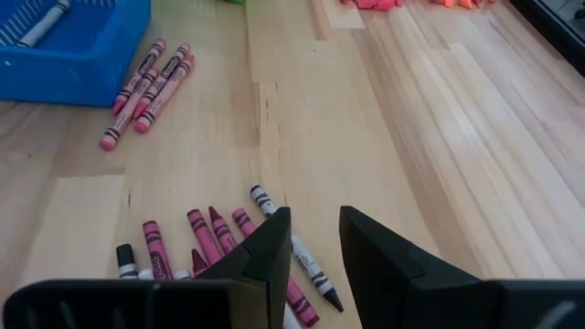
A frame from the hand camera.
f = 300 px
The off-center distance of the pink crayon at column 149, row 115 from the gripper centerline is 0.117 meters left.
In the gripper's frame, the blue basket at column 69, row 71 sits relative to its pointing line, up or down, at 0.046 meters up.
The Euclidean distance from the gripper fingertips to the maroon crayon at column 197, row 223 is 0.098 meters.
The gripper's remaining advance to be level with the blue basket at column 69, row 71 is 0.103 meters.
The lateral shift required before the jaws line up with the blue basket at column 69, row 71 is 0.154 meters left.
